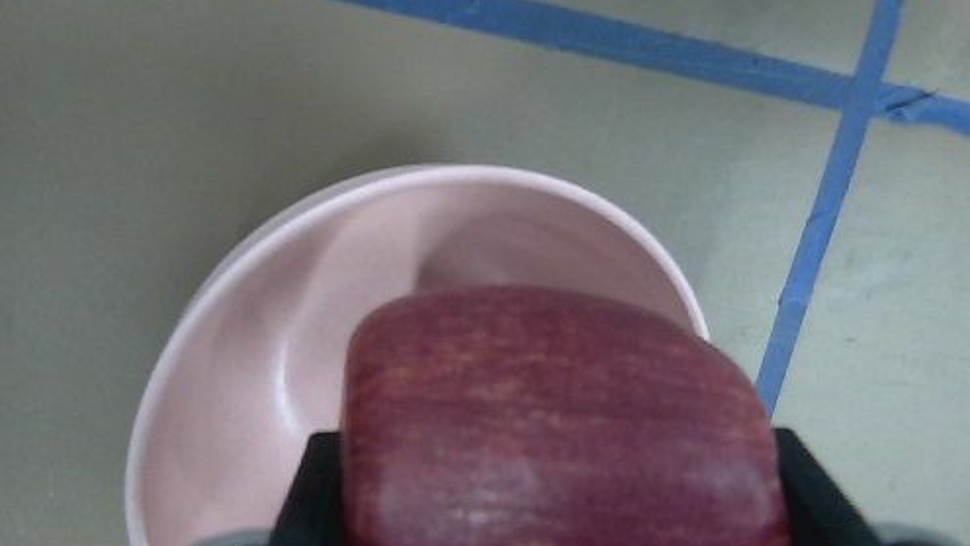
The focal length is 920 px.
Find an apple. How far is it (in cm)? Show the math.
Pixel: (568, 513)
Edge pixels: (345, 506), (783, 506)
Size in the image = 783 - 345 = 438 px
True size ~ 6.1 cm
Distance = focal length * true size / size in the image = 920 * 6.1 / 438 = 12.8 cm
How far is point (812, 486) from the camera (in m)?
0.130
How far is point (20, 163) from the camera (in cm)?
19.5
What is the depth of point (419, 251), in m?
0.225
